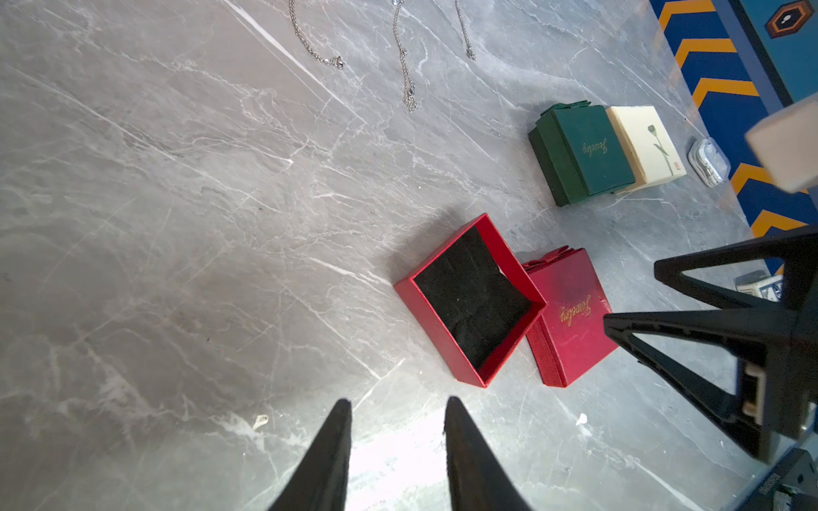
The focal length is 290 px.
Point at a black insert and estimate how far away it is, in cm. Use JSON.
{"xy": [478, 304], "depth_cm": 21.7}
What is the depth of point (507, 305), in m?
0.22
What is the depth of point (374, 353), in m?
0.19
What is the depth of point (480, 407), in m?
0.21
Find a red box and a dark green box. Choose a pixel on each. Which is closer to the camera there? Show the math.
Red box: pixel (464, 371), depth: about 19.2 cm
Dark green box: pixel (575, 142), depth: about 27.1 cm
Depths: 19.2 < 27.1
Answer: red box
